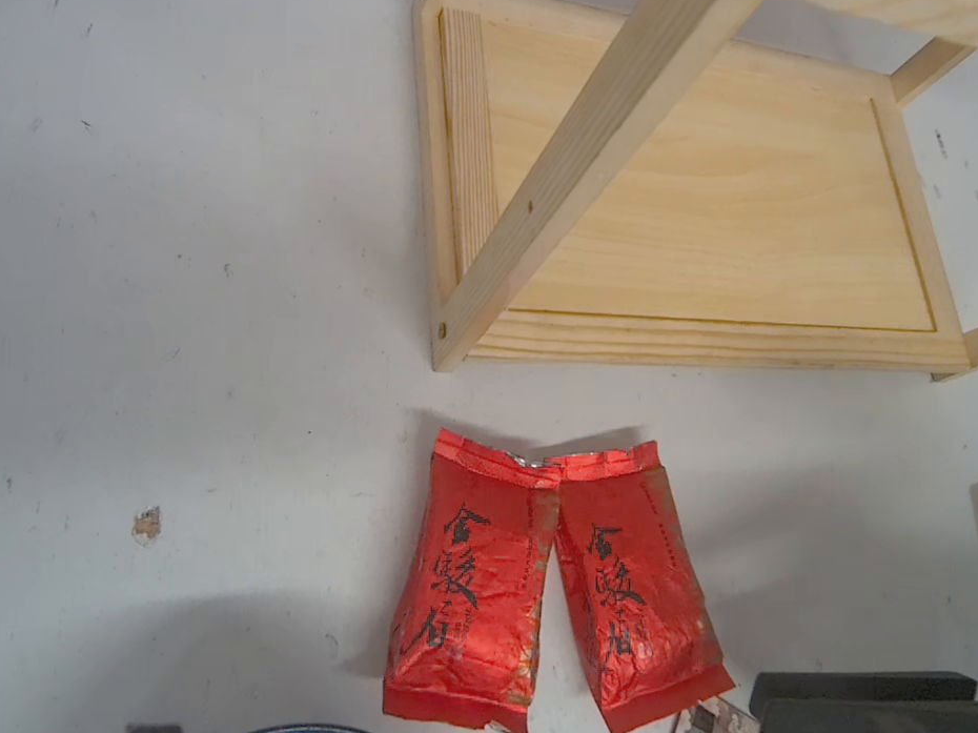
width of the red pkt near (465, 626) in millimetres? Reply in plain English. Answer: Best guess: 50 mm.
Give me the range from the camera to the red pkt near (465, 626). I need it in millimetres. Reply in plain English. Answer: Depth: 254 mm.
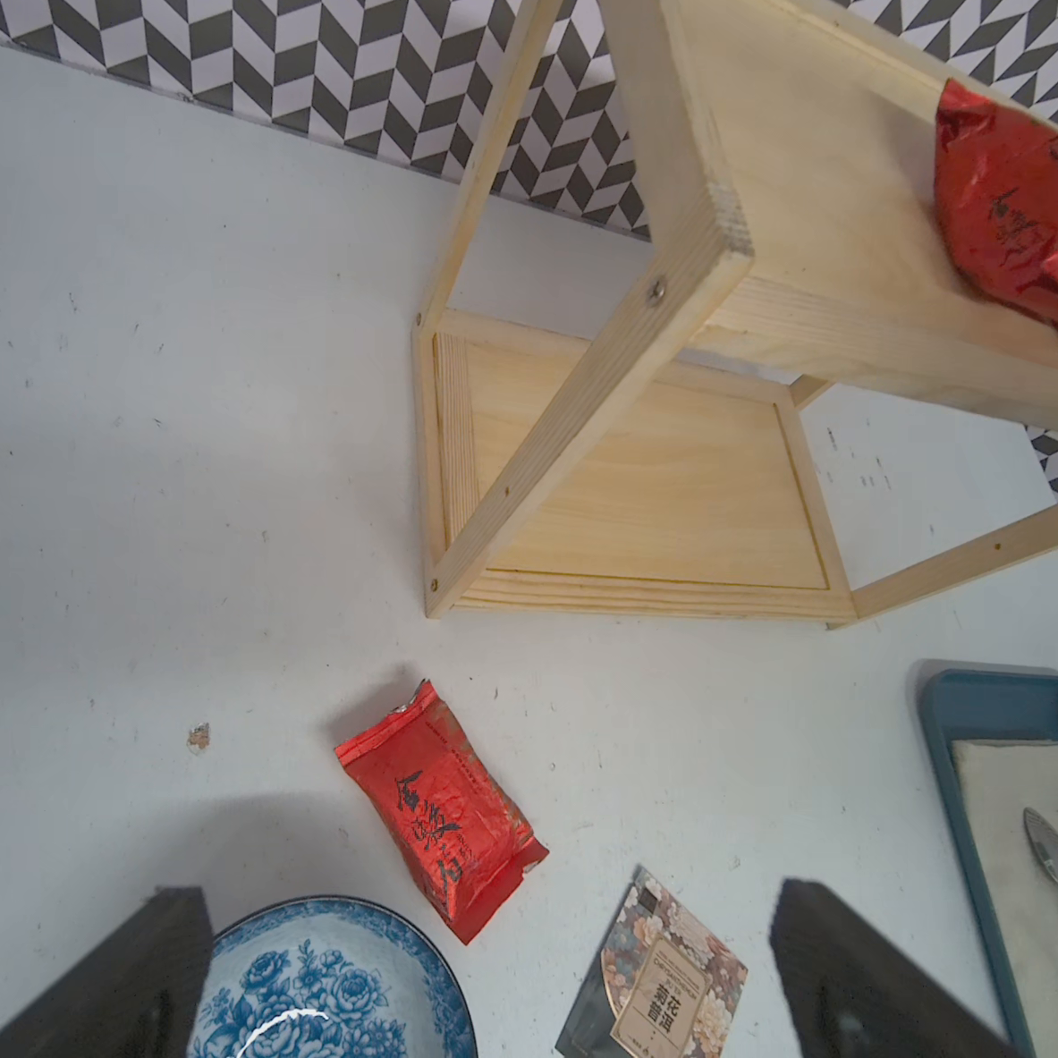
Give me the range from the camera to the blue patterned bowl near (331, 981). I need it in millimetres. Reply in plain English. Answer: Depth: 247 mm.
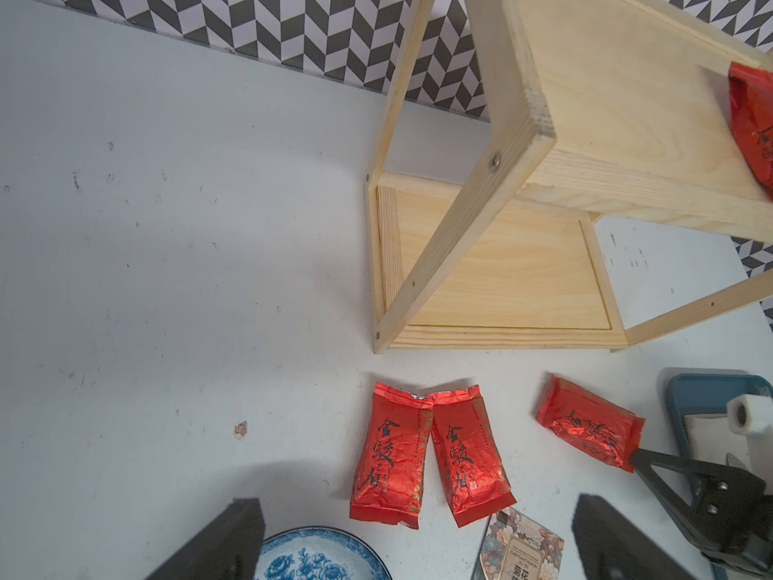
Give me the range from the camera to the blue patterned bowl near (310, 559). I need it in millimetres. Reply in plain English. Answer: Depth: 231 mm.
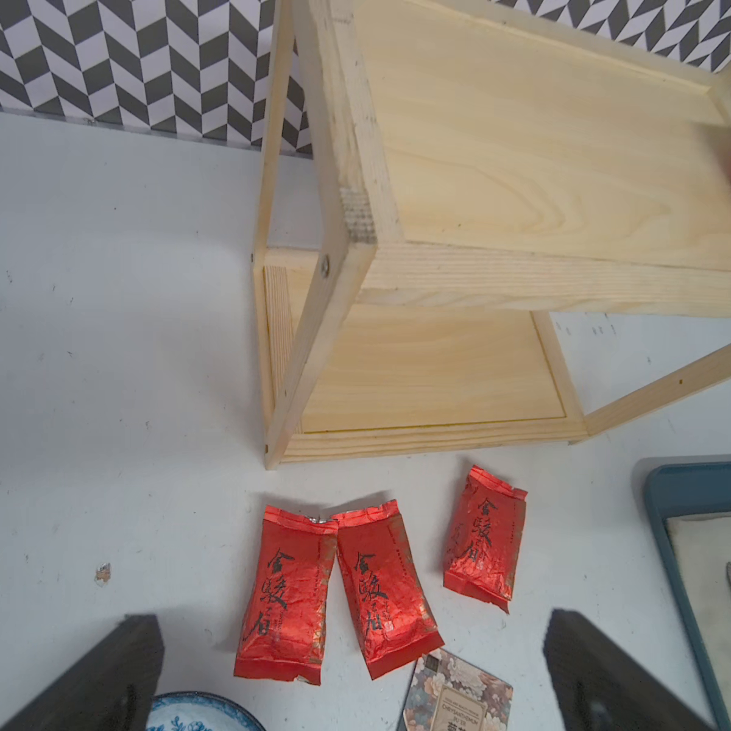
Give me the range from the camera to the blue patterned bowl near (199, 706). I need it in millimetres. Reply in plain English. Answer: Depth: 233 mm.
